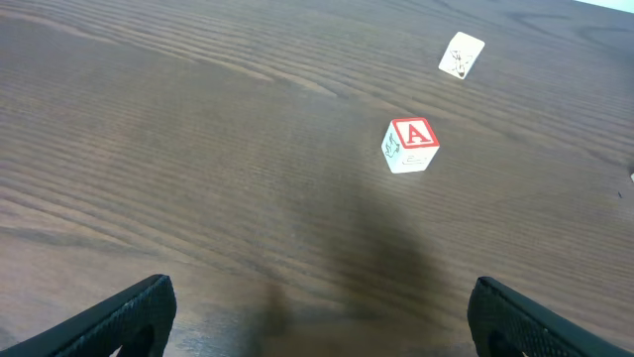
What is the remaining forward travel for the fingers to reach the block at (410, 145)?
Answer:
Around 148 millimetres to go.
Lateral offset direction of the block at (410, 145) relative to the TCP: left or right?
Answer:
Should be right.
